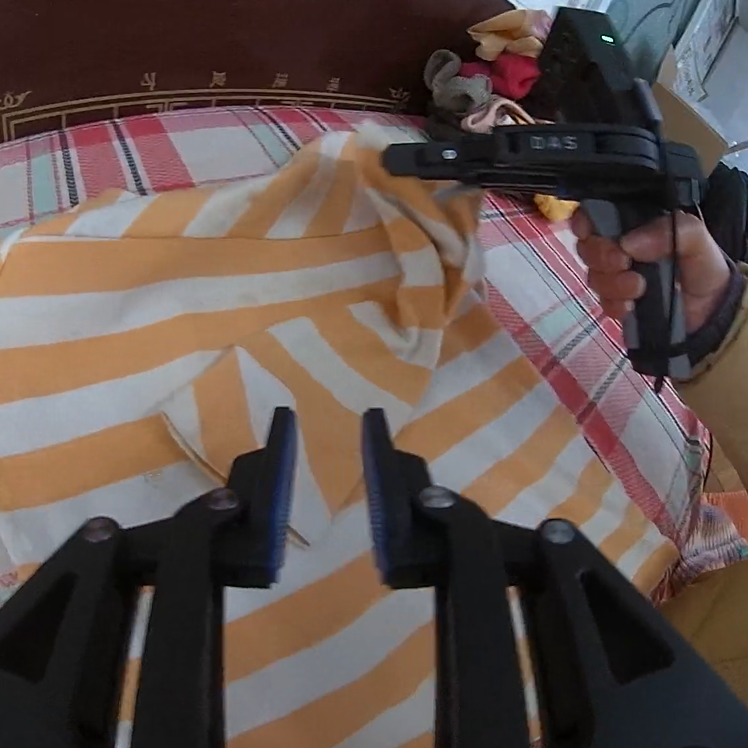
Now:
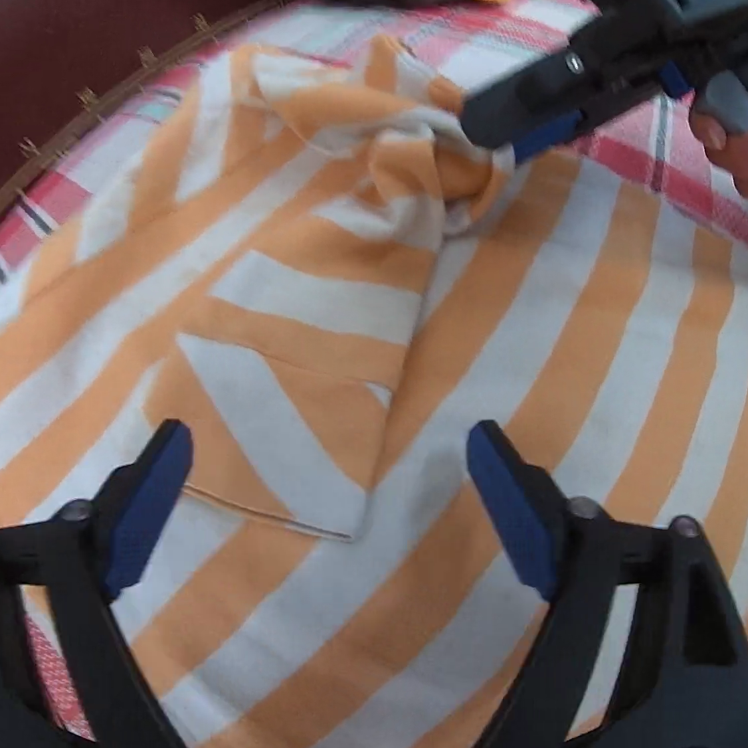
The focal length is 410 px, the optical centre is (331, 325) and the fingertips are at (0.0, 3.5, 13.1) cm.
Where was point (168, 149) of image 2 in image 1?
[282, 190]
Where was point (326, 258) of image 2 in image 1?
[357, 352]
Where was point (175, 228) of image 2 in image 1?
[254, 254]
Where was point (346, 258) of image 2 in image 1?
[370, 359]
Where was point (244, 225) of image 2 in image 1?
[305, 288]
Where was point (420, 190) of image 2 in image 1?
[429, 327]
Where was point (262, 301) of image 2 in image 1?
[304, 358]
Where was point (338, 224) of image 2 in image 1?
[376, 334]
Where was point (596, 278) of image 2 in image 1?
[511, 459]
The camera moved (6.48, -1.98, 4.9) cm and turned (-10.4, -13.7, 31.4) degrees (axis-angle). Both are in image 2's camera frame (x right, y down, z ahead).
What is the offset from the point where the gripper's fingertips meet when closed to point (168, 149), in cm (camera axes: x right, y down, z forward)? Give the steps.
Same point in image 1: (282, 190)
Lens distortion: too large to triangulate
Depth ≈ 21.3 cm
Right of the camera ≈ -9.7 cm
Down from the camera ≈ -10.5 cm
Offset = (right, down, depth) - fingertips = (-9.7, -10.5, 21.3) - (0.0, 3.5, 13.1) = (-9.7, -14.0, 8.2) cm
Between the fingers? no
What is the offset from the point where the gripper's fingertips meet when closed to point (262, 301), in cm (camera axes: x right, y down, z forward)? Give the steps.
Same point in image 1: (304, 358)
Lens distortion: small
Corrected for the turn = (304, 358) rotated by (10.4, 13.7, -31.4) degrees = (400, 269)
Shift in x = 400 - 262 = 138 px
Pixels from centre = 400 - 331 = 69 px
Depth = (focal length · move right - pixels from centre · move ahead) / shift = (410 · 6.48 - 69 · 4.9) / 138 = (2656.8 - 338.1) / 138 = 2318.7 / 138 = 16.8 cm
Right of the camera = (x - centre x) · depth / focal length = (262 - 331) · 16.8 / 410 = -2.8 cm
Down from the camera = (y - centre y) · depth / focal length = (301 - 325) · 16.8 / 410 = -1.0 cm
Offset = (right, down, depth) - fingertips = (-2.8, -1.0, 16.8) - (0.0, 3.5, 13.1) = (-2.8, -4.5, 3.7) cm
Between the fingers? no
